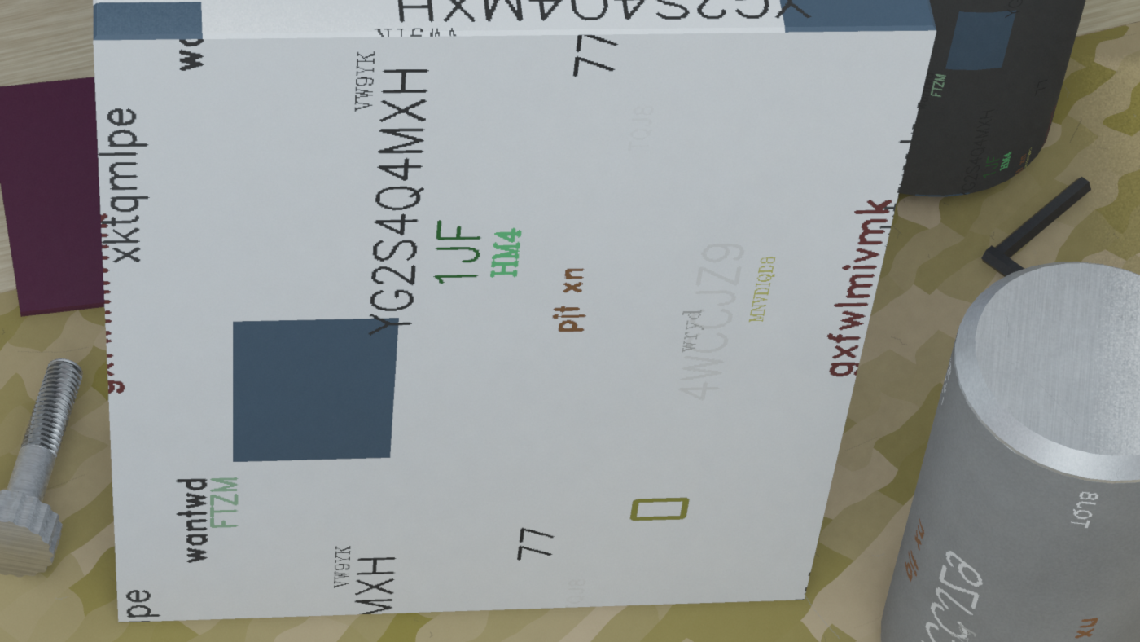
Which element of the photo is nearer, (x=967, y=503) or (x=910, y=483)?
(x=967, y=503)

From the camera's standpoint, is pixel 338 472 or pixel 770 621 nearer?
pixel 338 472

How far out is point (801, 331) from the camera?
0.774m

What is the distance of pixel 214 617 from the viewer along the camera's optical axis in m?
0.840

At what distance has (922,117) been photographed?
3.034ft

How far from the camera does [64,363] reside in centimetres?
87.1

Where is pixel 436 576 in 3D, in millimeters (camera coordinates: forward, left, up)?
(836, 34, -65)

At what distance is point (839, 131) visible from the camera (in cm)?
72.2

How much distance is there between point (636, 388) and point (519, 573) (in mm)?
78

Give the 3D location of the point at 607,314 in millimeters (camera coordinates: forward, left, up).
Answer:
(762, -9, 2)

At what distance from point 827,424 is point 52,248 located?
24.0cm

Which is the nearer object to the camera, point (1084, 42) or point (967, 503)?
point (967, 503)

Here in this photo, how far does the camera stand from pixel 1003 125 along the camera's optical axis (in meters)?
0.932

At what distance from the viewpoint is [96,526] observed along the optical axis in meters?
0.858

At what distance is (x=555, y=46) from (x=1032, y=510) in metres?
0.163

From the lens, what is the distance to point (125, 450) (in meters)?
0.784

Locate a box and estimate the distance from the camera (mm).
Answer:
[487,294], 753 mm

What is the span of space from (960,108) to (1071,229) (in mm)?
59
